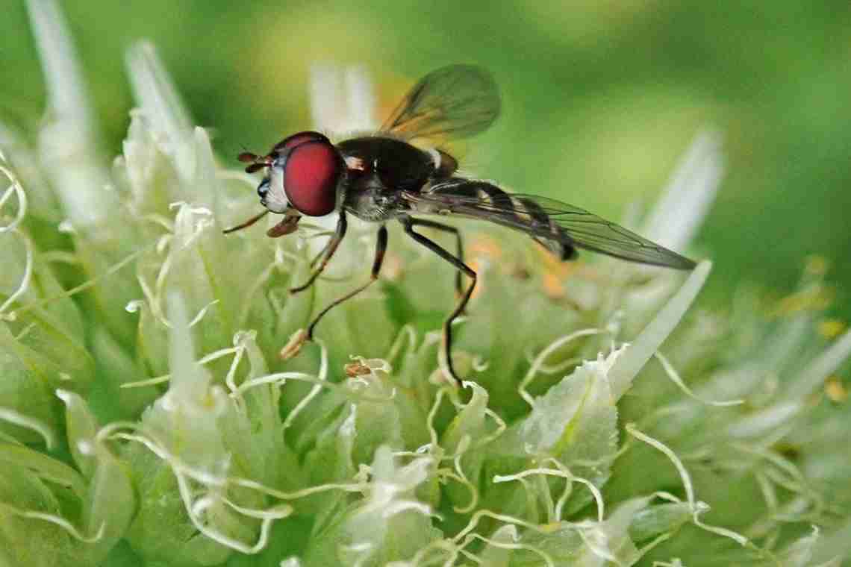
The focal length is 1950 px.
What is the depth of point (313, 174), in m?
0.042
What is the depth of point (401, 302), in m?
0.047
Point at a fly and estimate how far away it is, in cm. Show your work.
Location: (425, 187)
Opposite edges: (238, 157), (694, 265)
Apparent size = √((694 - 238)² + (265 - 157)²) = 469 px
Real size ≈ 1.1 cm
Distance = focal length × real size / apparent size = 1950 × 1.1 / 469 = 4.6 cm
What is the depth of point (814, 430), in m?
0.049
